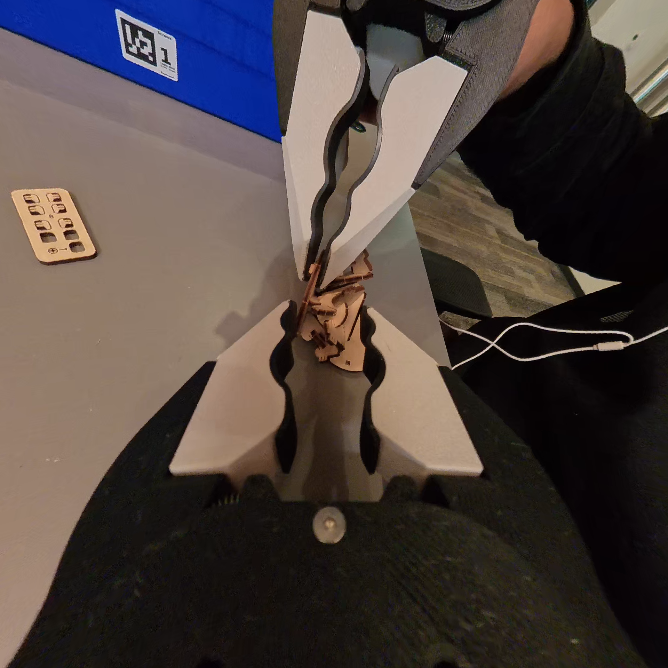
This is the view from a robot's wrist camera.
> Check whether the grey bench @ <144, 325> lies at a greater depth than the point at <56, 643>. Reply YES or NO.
YES.
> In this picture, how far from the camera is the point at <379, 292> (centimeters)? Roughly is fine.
24 centimeters.
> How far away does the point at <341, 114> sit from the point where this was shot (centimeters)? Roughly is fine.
11 centimeters.
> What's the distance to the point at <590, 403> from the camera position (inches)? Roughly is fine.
7 inches.
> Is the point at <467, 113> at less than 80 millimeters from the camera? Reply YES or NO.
NO.
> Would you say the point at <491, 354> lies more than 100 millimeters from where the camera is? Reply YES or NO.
YES.
